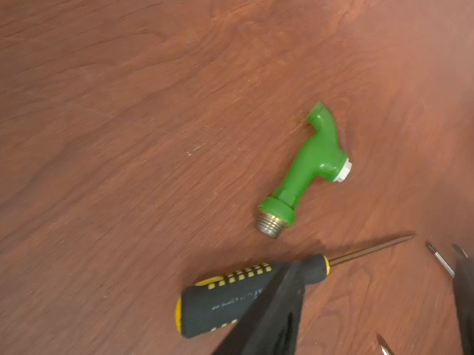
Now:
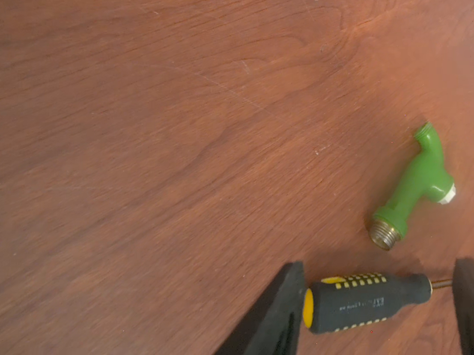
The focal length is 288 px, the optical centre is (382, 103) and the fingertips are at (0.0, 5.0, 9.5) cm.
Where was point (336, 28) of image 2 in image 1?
[205, 17]
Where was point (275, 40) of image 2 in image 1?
[125, 39]
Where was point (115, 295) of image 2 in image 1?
out of view
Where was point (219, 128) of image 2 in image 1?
[56, 146]
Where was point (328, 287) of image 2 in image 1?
[198, 290]
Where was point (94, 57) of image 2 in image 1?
out of view
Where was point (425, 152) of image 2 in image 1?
[317, 133]
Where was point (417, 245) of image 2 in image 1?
[317, 227]
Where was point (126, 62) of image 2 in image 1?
out of view
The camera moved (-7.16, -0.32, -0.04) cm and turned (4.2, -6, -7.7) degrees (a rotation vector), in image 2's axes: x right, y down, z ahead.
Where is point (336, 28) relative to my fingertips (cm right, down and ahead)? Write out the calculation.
Match in image 1: (205, 17)
Lens distortion: small
Corrected for the turn = (205, 17) rotated by (-4.2, 6, 7.7) degrees = (258, 24)
Disparity in x = 258 - 336 = -78 px
Pixels from centre = 258 - 382 = -124 px
Depth = (focal length * move right - pixels from centre * move ahead) / disparity = (288 * (-7.16) - (-124) * (-0.04)) / (-78) = (-2062.08 - 4.96) / (-78) = -2067.04 / (-78) = 26.5 cm
Right of the camera ~ -4.2 cm
Down from the camera ~ -6.4 cm
Offset = (right, down, depth) - fingertips = (-4.2, -6.4, 26.5) - (0.0, 5.0, 9.5) = (-4.2, -11.4, 17.0) cm
Between the fingers? no
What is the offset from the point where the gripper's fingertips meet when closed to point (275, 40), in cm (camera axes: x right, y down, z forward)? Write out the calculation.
Match in image 1: (125, 39)
Lens distortion: small
Corrected for the turn = (125, 39) rotated by (-4.2, 6, 7.7) degrees = (186, 36)
Disparity in x = 186 - 275 = -89 px
Pixels from centre = 186 - 382 = -196 px
Depth = (focal length * move right - pixels from centre * move ahead) / disparity = (288 * (-7.16) - (-196) * (-0.04)) / (-89) = (-2062.08 - 7.84) / (-89) = -2069.92 / (-89) = 23.3 cm
Right of the camera ~ -8.7 cm
Down from the camera ~ -4.8 cm
Offset = (right, down, depth) - fingertips = (-8.7, -4.8, 23.3) - (0.0, 5.0, 9.5) = (-8.7, -9.8, 13.8) cm
Between the fingers? no
